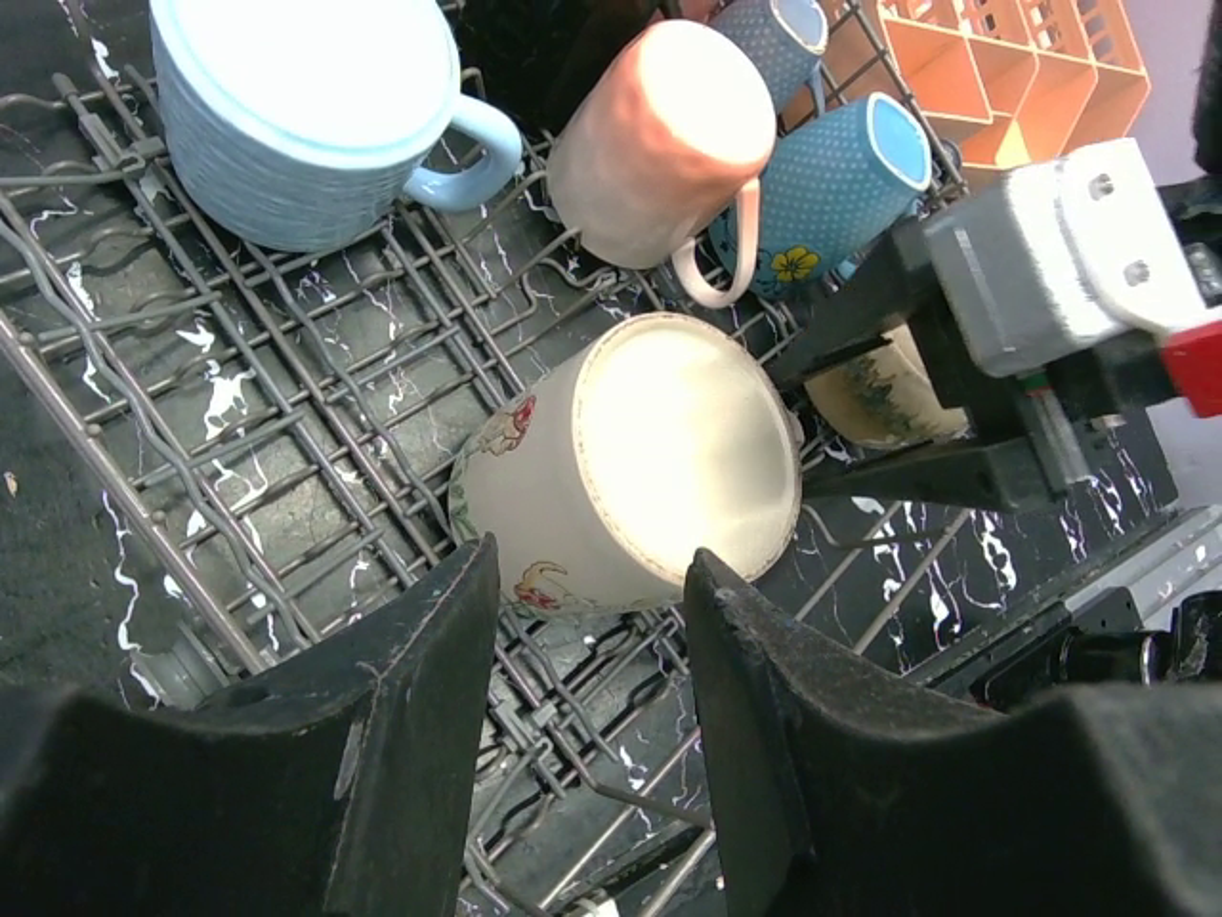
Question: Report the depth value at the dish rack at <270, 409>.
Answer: 12.1 in

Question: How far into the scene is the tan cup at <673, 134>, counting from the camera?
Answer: 12.6 in

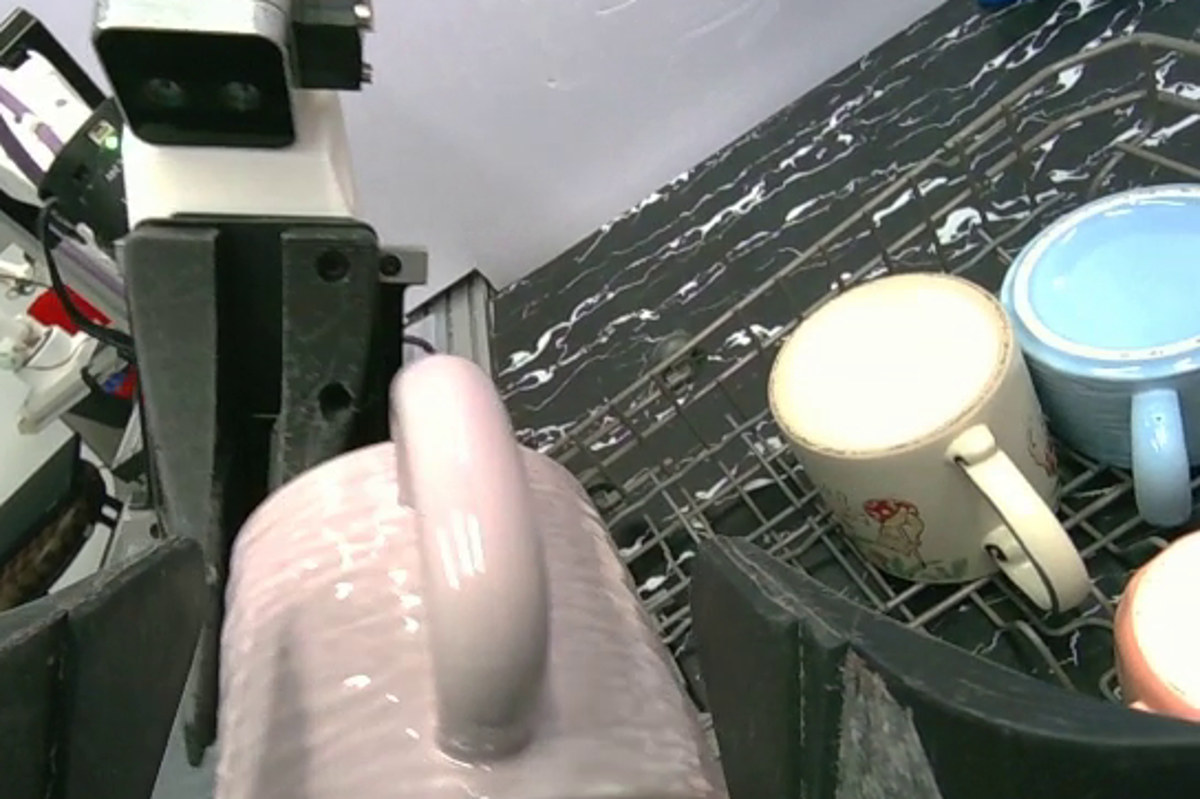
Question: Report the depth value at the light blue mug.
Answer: 14.0 in

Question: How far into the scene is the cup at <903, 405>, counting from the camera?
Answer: 13.9 in

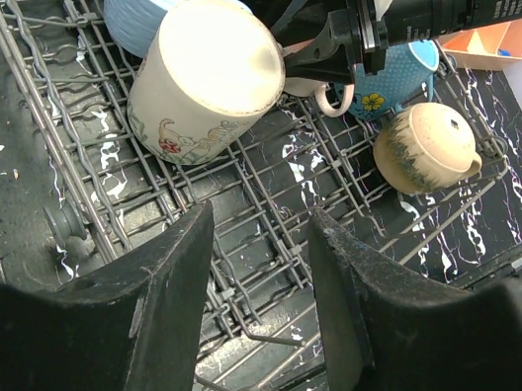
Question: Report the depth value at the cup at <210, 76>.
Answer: 10.6 in

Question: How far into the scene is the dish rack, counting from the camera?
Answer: 17.3 in

